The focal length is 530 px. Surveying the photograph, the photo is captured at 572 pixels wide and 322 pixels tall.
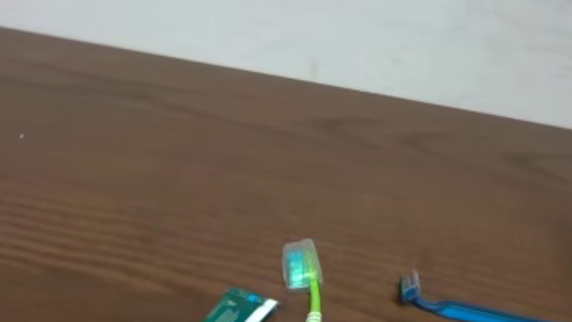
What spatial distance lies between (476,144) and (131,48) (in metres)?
0.402

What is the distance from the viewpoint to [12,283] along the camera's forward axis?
1.071 feet

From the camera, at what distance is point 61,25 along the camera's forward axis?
2.100ft

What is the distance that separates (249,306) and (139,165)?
18.0 centimetres

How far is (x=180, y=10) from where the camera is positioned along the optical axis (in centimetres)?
60.5

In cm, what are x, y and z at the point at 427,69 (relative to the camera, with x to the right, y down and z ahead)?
(16.0, -10.3, 58.5)

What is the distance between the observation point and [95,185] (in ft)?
1.358

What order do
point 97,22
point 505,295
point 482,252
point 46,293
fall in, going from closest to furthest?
point 46,293
point 505,295
point 482,252
point 97,22

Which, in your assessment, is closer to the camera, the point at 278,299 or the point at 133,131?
the point at 278,299

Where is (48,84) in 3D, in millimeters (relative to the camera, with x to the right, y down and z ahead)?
(-224, -73, 547)

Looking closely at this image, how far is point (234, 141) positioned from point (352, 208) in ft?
0.438

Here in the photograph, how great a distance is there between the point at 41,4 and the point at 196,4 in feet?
0.573

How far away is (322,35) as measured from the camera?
1.931 ft

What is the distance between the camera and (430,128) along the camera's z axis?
0.555 metres

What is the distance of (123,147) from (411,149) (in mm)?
258

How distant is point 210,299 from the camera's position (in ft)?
1.069

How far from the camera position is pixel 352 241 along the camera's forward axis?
383 millimetres

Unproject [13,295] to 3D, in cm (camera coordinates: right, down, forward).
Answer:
(-15.1, 7.6, 31.9)

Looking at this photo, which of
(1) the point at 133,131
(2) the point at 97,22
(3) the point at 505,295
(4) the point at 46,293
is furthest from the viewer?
(2) the point at 97,22

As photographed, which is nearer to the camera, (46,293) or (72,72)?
(46,293)

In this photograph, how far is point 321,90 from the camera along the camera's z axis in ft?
1.976

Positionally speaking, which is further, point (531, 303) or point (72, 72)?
point (72, 72)

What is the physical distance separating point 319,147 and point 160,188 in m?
0.149
